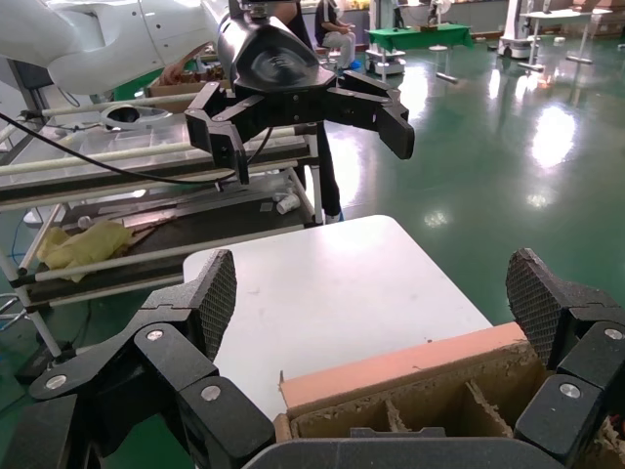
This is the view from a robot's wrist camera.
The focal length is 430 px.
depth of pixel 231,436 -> 7.5 cm
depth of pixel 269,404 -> 57.8 cm
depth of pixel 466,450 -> 6.3 cm
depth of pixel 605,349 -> 9.0 cm
